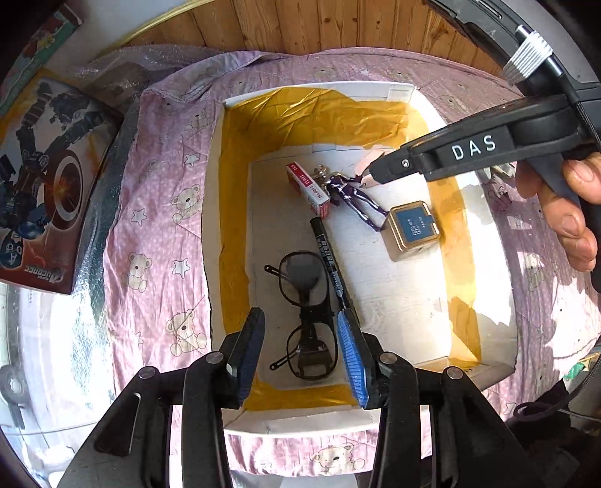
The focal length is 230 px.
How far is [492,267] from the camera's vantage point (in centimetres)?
14.0

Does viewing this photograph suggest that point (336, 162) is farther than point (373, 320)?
Yes

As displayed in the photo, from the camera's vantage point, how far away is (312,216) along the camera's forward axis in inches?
11.03

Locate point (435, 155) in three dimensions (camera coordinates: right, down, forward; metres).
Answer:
(0.070, -0.051, 0.097)

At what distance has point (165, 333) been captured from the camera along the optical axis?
25.6 cm

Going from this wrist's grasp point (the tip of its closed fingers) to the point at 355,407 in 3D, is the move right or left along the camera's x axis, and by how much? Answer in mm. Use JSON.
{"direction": "right", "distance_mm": 40}

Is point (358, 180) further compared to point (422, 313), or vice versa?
point (358, 180)

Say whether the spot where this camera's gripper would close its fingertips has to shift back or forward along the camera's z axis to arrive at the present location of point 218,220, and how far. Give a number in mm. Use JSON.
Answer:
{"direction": "forward", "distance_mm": 58}

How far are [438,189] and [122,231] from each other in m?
0.44

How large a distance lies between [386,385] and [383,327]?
18.4 cm

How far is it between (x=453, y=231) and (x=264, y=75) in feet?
1.54

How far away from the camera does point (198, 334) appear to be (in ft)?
0.83

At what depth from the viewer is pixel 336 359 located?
0.23 m

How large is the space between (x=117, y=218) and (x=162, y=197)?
98 millimetres

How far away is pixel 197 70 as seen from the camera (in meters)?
0.35

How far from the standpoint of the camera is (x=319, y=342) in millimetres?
235

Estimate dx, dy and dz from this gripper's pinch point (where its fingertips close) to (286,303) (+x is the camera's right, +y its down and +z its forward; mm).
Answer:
(-15, 20, 123)

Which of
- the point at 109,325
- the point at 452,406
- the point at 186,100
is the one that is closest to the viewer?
the point at 452,406

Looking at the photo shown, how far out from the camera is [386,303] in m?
0.24

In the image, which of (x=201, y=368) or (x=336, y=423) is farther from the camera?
(x=336, y=423)

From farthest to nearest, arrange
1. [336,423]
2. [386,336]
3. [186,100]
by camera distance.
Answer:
1. [186,100]
2. [386,336]
3. [336,423]

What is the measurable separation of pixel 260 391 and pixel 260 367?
1.33 inches

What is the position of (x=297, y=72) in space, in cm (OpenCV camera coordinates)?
(-0.7, -38.9, 38.1)

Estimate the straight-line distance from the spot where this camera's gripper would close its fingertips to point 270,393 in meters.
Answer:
0.12

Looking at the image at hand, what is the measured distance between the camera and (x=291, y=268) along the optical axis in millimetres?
259

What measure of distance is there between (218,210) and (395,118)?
24.3cm

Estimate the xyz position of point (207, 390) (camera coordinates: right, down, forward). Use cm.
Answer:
(-3.0, 4.4, 6.1)
